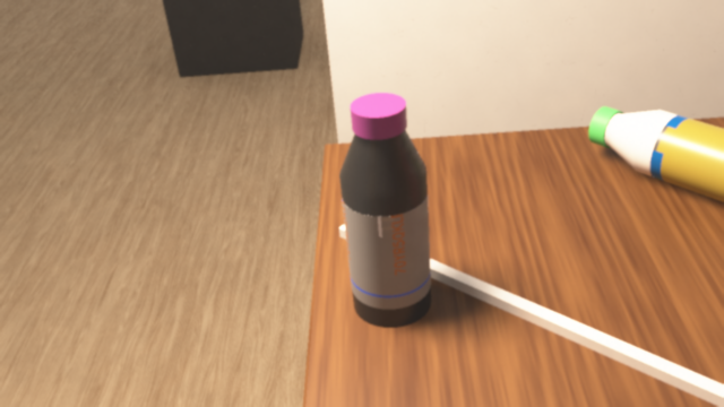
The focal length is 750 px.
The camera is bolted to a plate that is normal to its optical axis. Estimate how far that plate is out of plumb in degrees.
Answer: 33
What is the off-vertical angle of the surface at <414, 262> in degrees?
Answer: 0
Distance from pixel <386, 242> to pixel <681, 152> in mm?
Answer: 245
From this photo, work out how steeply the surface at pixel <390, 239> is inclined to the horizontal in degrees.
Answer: 90
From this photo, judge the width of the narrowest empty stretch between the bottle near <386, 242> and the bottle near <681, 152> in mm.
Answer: 195
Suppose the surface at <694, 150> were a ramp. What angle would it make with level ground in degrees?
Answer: 52
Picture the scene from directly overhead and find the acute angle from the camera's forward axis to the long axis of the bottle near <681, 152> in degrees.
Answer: 40
